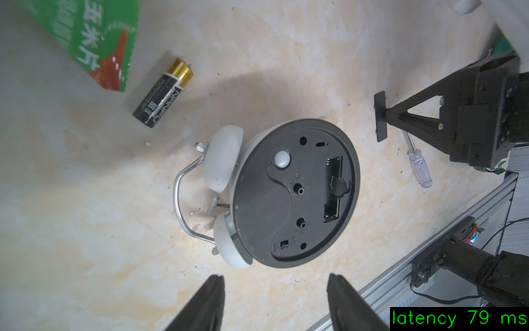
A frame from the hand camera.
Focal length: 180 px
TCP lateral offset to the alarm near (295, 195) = Right by 0.8 in
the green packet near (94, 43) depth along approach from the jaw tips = 1.6 in
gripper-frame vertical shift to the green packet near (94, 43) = Up by 3.9 in
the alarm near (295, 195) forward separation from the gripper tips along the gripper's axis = 2.3 in
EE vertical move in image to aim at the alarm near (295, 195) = Up
